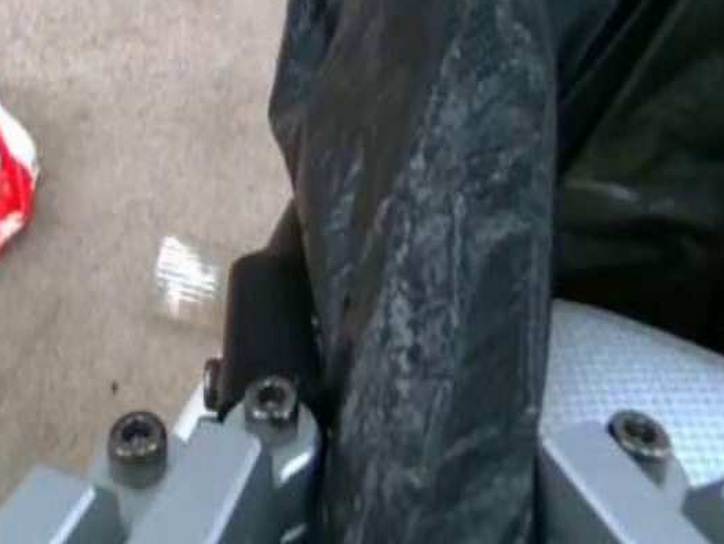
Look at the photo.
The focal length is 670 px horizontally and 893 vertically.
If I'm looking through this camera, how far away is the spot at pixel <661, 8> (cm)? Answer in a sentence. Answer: The range from the camera to the spot at pixel <661, 8> is 17.5 centimetres.
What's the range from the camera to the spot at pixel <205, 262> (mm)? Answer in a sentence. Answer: Measured from the camera, the spot at pixel <205, 262> is 607 millimetres away.
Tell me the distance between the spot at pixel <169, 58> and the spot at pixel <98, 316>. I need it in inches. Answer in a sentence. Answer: The distance separating the spot at pixel <169, 58> and the spot at pixel <98, 316> is roughly 11.2 inches.
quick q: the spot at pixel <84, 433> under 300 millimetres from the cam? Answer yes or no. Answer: no
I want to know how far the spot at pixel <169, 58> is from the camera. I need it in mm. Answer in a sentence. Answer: Measured from the camera, the spot at pixel <169, 58> is 735 millimetres away.
